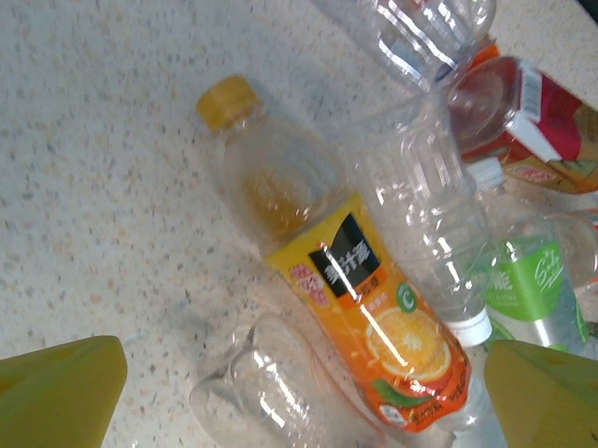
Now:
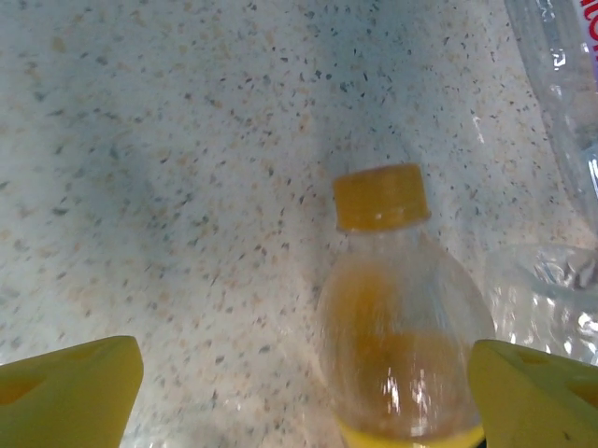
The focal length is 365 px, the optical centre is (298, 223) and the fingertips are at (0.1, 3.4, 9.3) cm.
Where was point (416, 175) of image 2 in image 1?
[239, 79]
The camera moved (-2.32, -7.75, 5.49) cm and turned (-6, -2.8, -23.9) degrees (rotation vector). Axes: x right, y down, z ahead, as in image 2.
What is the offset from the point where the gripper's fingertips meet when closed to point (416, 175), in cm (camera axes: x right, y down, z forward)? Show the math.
Match in image 1: (239, 79)
Lens distortion: small
Corrected for the turn = (239, 79) rotated by (6, 2.8, 23.9) degrees = (329, 26)
Shift in y = 26 - 175 = -149 px
Pixels from centre = 26 - 223 = -197 px
Depth = (focal length · move down - pixels from centre · move ahead) / shift = (365 · (-7.75) - (-197) · 5.49) / (-149) = (-2828.75 - (-1081.53)) / (-149) = -1747.22 / (-149) = 11.7 cm
Right of the camera = (x - centre x) · depth / focal length = (416 - 298) · 11.7 / 365 = 3.8 cm
Down from the camera = (y - centre y) · depth / focal length = (175 - 223) · 11.7 / 365 = -1.5 cm
Offset = (right, down, depth) - fingertips = (3.8, -1.5, 11.7) - (0.1, 3.4, 9.3) = (3.7, -4.9, 2.4) cm
Between the fingers? no
